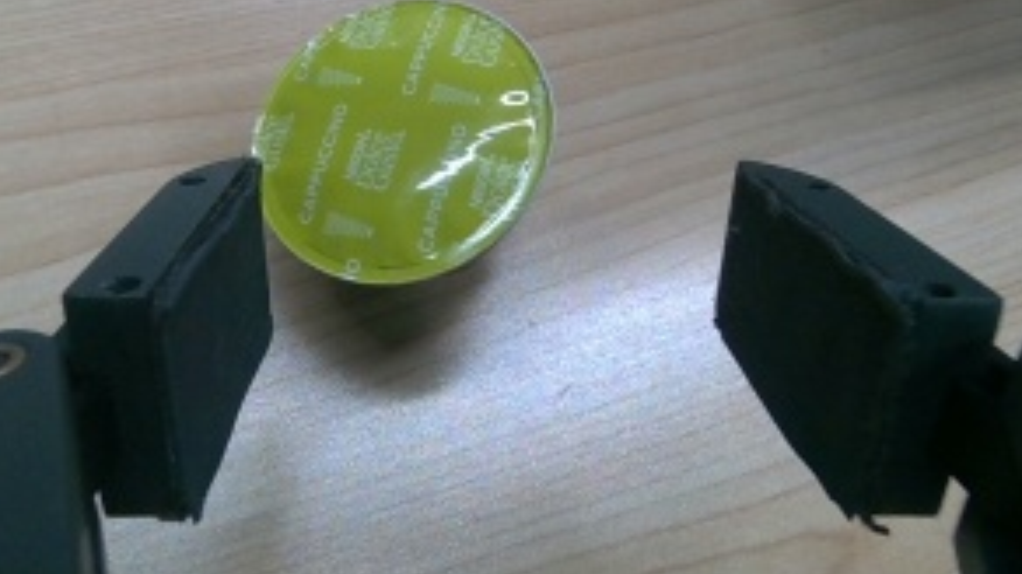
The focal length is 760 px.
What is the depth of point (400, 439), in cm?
13.6
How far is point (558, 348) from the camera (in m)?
0.150
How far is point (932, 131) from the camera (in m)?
0.198
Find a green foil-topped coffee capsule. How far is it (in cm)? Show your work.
Location: (404, 127)
Edge pixels: (257, 141), (547, 141)
Size in the image = 547 - 257 = 290 px
Actual size ~ 4.9 cm
Distance from the camera = focal length * actual size / size in the image = 760 * 4.9 / 290 = 12.8 cm
